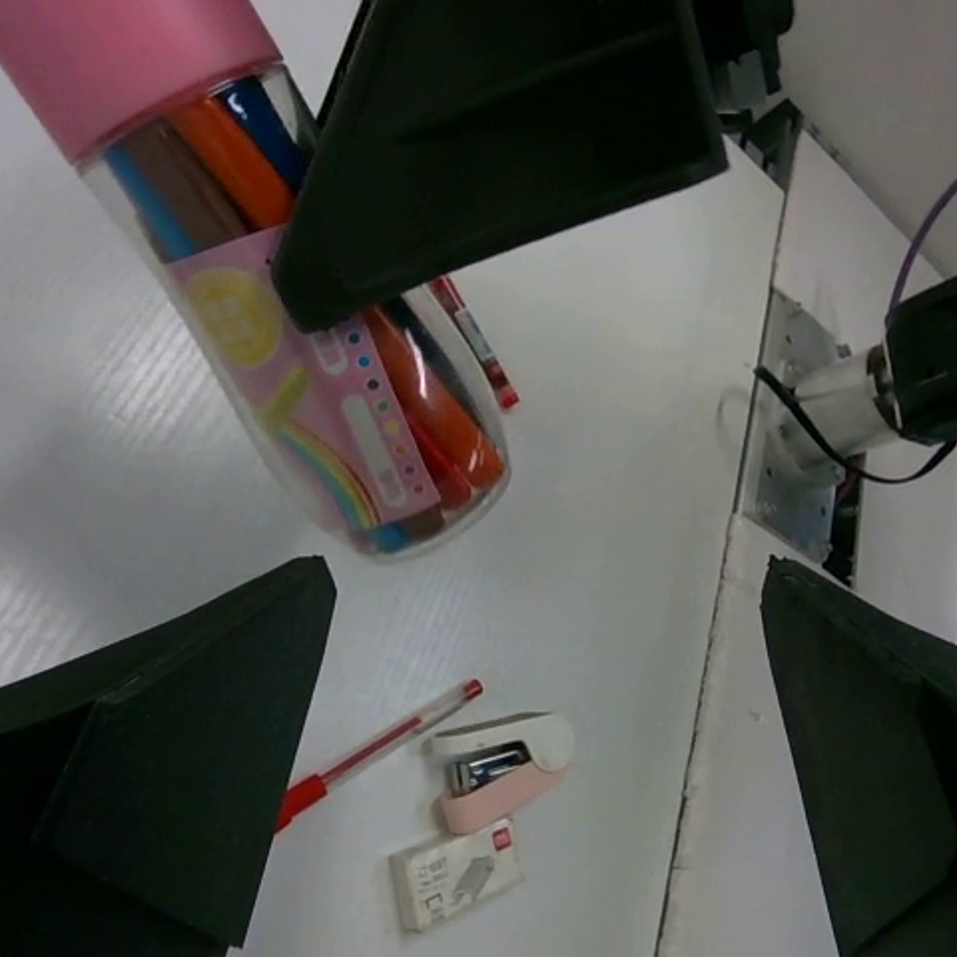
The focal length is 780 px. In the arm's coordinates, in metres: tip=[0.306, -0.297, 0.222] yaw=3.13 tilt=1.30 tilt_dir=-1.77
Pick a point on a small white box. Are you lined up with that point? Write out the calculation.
Small white box: at (457, 874)
Spot straight below the gripper: (262, 690)
Offset right in the image ≈ 0.087 m
Offset up in the image ≈ -0.071 m
Image right, in the arm's axes = (cos(yaw), sin(yaw)) = (cos(3.13), sin(3.13)) = (-1.000, 0.012)
Image up, in the arm's axes = (-sin(yaw), cos(yaw)) = (-0.012, -1.000)
Move = offset right * image right + offset up * image up = 0.087 * (-1.000, 0.012) + (-0.071) * (-0.012, -1.000) = (-0.086, 0.072) m
New position = tip + move = (0.306, -0.297) + (-0.086, 0.072) = (0.220, -0.225) m
Length of the move = sqrt((-0.086)^2 + 0.072^2) = 0.112 m
Lined up (within 0.02 m)? 0.112 >= 0.02, so no
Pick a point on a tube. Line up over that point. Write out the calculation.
Tube: at (329, 381)
Spot straight below the gripper: (262, 690)
Offset right in the image ≈ -0.041 m (as if seen from straight overhead; perspective puts the point's pixel right of the landing spot)
Offset up in the image ≈ 0.035 m
Image right, in the arm's axes = (cos(yaw), sin(yaw)) = (cos(3.13), sin(3.13)) = (-1.000, 0.012)
Image up, in the arm's axes = (-sin(yaw), cos(yaw)) = (-0.012, -1.000)
Move = offset right * image right + offset up * image up = -0.041 * (-1.000, 0.012) + 0.035 * (-0.012, -1.000) = (0.041, -0.035) m
New position = tip + move = (0.306, -0.297) + (0.041, -0.035) = (0.347, -0.332) m
Length of the move = sqrt(0.041^2 + (-0.035)^2) = 0.054 m
Lined up to begin with (within 0.02 m)? 0.054 >= 0.02, so no
